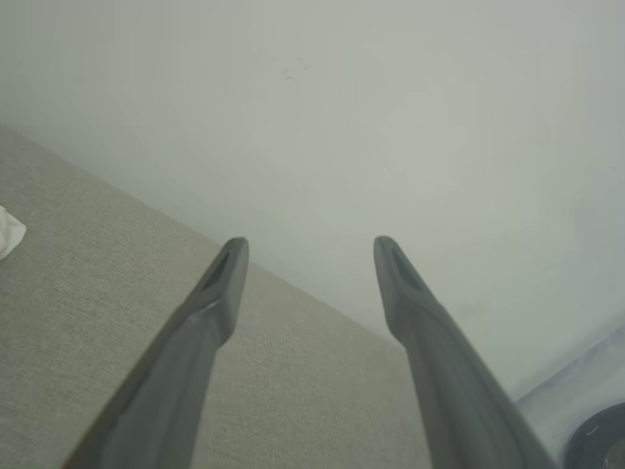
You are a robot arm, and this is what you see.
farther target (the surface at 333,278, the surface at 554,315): surface at 554,315
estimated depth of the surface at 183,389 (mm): 65
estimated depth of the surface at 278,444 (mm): 276
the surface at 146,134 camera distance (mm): 535
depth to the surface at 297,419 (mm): 309
